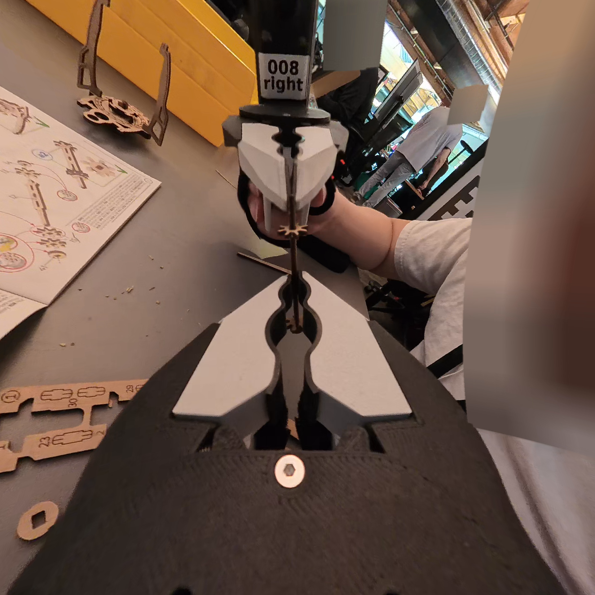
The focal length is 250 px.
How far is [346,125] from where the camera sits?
1.796 meters

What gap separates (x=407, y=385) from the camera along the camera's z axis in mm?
72

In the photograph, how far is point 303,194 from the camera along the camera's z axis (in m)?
0.122

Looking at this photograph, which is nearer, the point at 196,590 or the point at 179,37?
the point at 196,590

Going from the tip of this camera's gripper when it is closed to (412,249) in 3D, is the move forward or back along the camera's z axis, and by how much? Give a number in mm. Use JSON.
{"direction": "forward", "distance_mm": 221}

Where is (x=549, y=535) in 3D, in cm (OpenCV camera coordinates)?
(18.1, 17.1, 17.9)

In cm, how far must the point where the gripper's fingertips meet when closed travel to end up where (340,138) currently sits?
9.8

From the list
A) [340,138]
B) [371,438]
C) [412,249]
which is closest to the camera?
[371,438]

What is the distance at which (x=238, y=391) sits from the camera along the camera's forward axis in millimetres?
70

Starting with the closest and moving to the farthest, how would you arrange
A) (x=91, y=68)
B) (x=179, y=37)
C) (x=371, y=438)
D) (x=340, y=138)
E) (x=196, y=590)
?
(x=196, y=590)
(x=371, y=438)
(x=340, y=138)
(x=91, y=68)
(x=179, y=37)

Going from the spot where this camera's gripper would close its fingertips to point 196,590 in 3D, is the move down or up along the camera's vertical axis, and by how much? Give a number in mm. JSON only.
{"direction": "down", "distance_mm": 58}

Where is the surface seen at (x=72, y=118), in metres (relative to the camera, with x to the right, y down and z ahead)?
(-0.190, -0.151, 0.210)

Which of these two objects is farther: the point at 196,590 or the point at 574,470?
the point at 574,470

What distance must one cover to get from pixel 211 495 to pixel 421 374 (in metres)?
0.062

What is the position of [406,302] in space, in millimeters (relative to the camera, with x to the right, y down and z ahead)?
(879, 39, 2019)

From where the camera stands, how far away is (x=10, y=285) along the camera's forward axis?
11.9 cm

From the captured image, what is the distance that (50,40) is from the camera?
9.99 inches

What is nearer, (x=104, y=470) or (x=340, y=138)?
(x=104, y=470)

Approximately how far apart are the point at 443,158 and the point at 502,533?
3.653m

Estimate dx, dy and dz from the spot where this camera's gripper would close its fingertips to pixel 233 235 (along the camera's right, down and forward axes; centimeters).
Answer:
(-6.6, -5.0, 10.7)

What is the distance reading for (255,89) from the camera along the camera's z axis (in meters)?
0.429

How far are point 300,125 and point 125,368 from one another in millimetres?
198

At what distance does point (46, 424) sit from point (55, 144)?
0.647 feet

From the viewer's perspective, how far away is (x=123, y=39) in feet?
0.918

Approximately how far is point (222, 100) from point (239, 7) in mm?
750

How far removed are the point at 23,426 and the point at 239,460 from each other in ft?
0.352

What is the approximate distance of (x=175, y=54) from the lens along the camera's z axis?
285mm
